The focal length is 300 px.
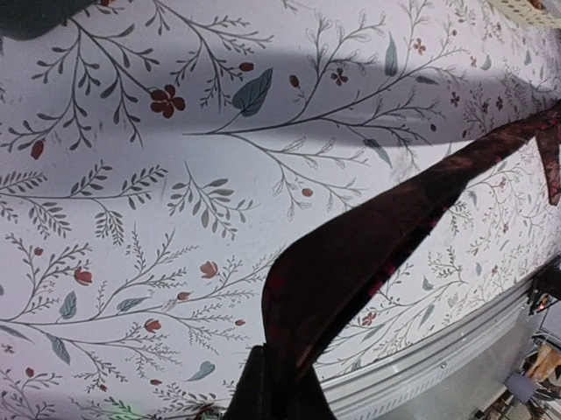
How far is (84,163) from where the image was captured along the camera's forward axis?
0.14 meters

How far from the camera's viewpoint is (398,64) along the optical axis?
0.20 metres

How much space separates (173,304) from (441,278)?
265 mm

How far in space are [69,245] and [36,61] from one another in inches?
4.23

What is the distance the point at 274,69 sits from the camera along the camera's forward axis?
16.5cm

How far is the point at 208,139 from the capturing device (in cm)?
16.2

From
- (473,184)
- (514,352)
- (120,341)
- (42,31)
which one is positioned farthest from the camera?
(514,352)

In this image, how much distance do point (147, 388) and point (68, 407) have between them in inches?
3.11

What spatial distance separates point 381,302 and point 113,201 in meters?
0.23

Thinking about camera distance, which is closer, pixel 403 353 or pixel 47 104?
pixel 47 104

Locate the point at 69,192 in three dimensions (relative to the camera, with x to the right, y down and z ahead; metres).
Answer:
(-0.116, -0.008, 0.139)

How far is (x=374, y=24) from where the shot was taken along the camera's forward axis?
180 mm

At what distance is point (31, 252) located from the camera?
0.14 meters

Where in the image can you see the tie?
(377, 254)

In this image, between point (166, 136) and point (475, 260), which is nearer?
point (166, 136)

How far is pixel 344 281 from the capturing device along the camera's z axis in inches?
3.29

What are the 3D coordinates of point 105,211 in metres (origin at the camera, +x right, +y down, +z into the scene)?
(-0.097, 0.003, 0.150)

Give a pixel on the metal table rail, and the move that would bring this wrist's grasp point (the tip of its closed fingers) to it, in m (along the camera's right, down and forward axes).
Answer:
[438, 368], offset (0.236, 0.188, 0.258)

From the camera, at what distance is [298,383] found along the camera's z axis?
69 millimetres
